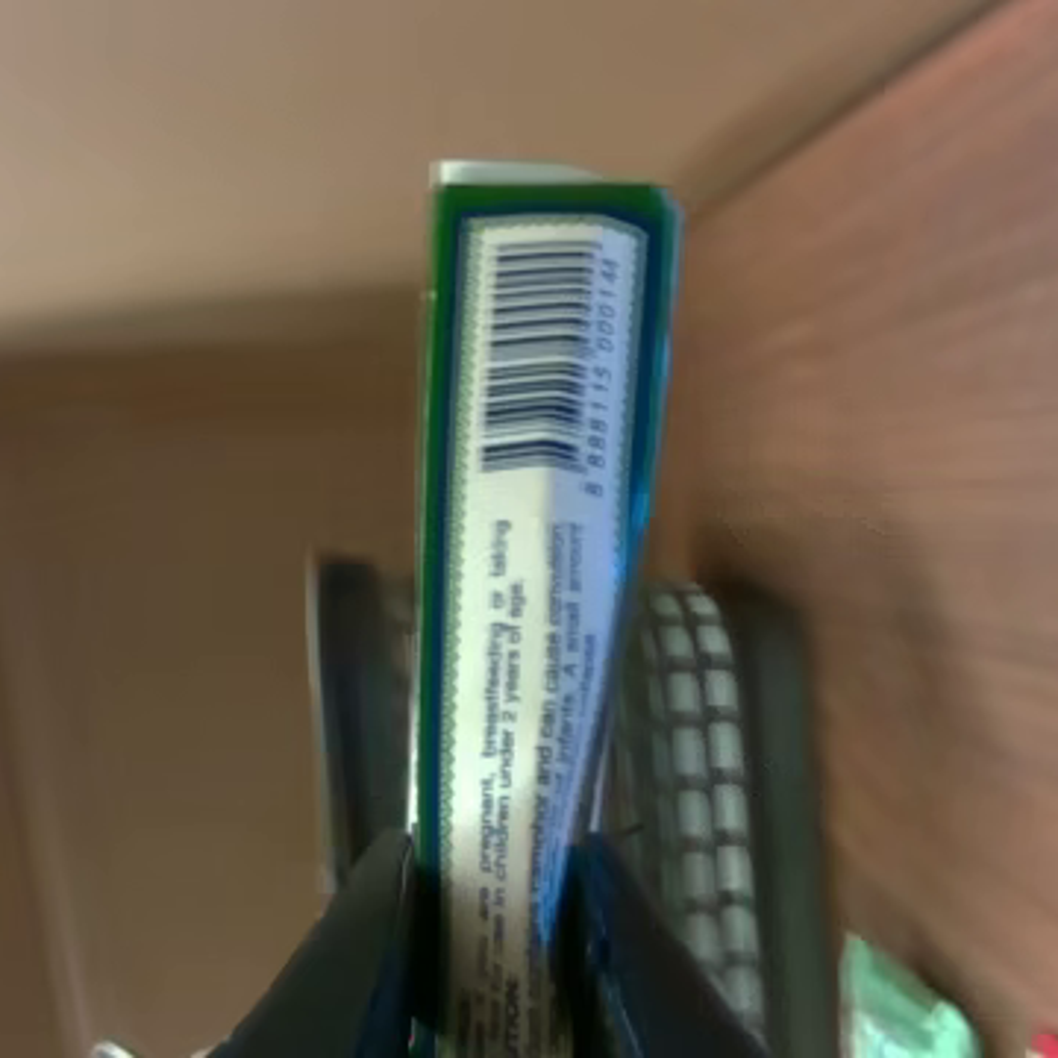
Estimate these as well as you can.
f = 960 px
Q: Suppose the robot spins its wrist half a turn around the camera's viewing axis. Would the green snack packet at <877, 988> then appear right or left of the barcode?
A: Left.
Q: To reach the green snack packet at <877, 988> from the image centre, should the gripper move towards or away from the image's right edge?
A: Towards.
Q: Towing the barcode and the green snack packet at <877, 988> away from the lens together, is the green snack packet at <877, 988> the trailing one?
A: No.
